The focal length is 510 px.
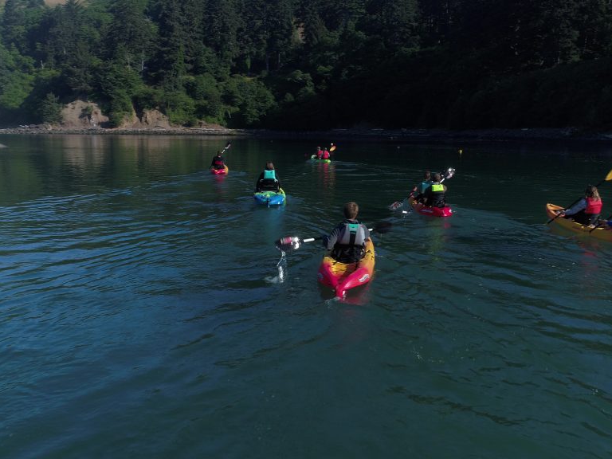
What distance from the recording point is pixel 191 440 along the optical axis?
6.10 m

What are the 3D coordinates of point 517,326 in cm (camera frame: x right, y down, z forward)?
(377, 172, 881)

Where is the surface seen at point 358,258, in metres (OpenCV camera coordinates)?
(1.18, 0.64, 11.12)

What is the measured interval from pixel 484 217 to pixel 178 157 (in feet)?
116

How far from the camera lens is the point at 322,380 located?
23.9 feet

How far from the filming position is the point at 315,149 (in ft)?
187

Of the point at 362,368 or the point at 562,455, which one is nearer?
the point at 562,455

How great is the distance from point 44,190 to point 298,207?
14688 mm

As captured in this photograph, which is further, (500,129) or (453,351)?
(500,129)

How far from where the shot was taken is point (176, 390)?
23.4ft

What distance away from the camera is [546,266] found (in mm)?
12145

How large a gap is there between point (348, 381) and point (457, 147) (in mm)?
49911

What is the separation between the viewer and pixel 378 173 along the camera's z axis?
3321 cm

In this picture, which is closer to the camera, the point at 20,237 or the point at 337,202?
the point at 20,237

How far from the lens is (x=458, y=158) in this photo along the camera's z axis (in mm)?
41777

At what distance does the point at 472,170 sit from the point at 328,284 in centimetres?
2649

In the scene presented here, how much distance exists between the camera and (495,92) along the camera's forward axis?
71583 millimetres

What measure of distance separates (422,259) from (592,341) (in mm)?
5320

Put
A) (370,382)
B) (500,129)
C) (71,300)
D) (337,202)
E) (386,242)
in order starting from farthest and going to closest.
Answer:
(500,129)
(337,202)
(386,242)
(71,300)
(370,382)

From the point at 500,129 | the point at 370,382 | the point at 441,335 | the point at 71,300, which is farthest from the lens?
the point at 500,129

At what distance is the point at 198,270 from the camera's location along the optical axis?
1257cm

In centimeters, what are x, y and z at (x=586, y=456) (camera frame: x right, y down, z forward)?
(314, 254, 551)

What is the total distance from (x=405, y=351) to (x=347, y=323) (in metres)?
1.40
